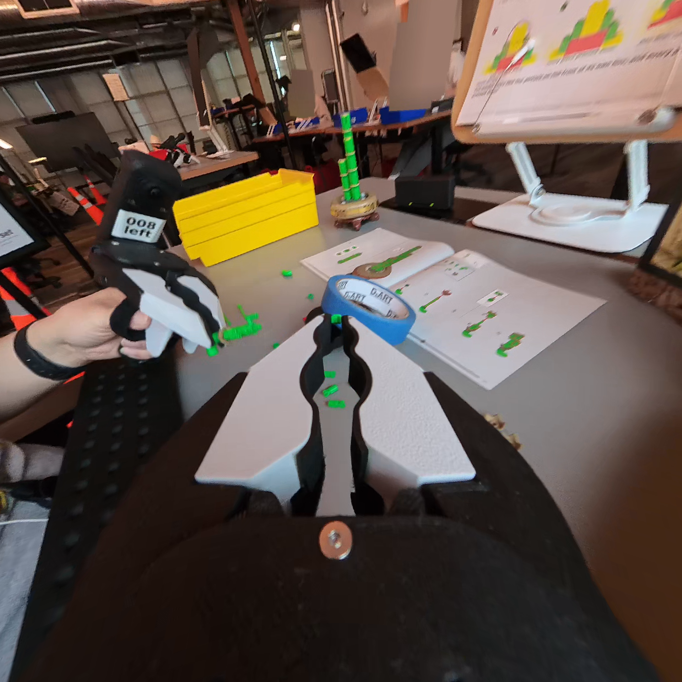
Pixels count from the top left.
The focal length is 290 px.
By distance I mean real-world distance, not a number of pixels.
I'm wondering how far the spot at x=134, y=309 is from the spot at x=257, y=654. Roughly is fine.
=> 26 centimetres
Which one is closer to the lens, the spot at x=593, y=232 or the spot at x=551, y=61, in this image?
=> the spot at x=551, y=61
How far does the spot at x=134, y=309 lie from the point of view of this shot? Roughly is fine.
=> 23 centimetres
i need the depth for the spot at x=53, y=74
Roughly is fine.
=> 499 centimetres
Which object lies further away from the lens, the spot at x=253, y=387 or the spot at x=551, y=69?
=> the spot at x=551, y=69
